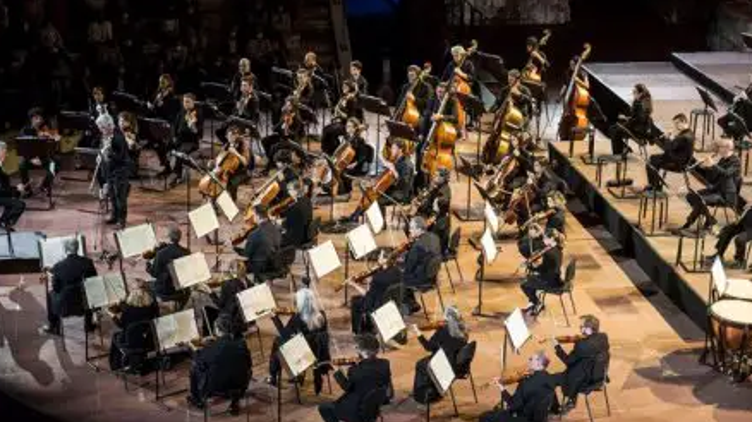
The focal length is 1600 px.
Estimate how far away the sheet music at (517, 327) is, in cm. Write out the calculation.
Edge pixels: (510, 312), (523, 346)
True size ≈ 32.3 cm
Size in the image = sqrt((523 - 510)^2 + (346 - 312)^2) = 36 px
Distance = focal length * true size / size in the image = 1600 * 32.3 / 36 = 1435.6 cm
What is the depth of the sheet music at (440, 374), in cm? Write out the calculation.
Edge pixels: (433, 353), (449, 390)
True size ≈ 34.6 cm
Size in the image = sqrt((449 - 433)^2 + (390 - 353)^2) = 40 px
Distance = focal length * true size / size in the image = 1600 * 34.6 / 40 = 1384.0 cm
